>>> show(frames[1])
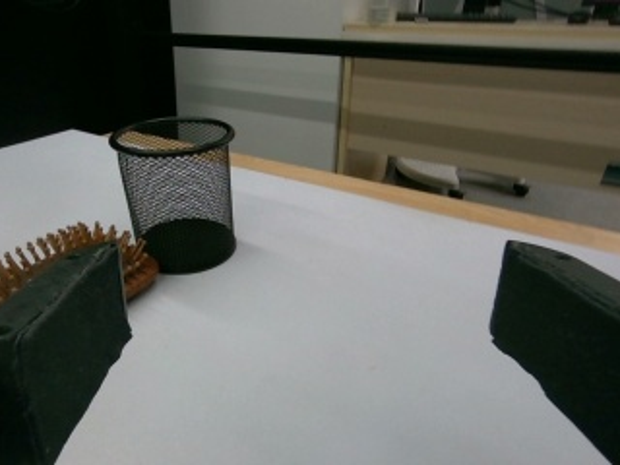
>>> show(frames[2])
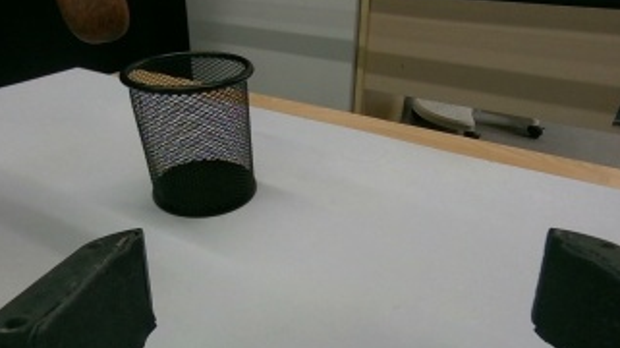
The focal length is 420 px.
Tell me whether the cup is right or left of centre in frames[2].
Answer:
left
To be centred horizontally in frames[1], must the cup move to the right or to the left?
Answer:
right
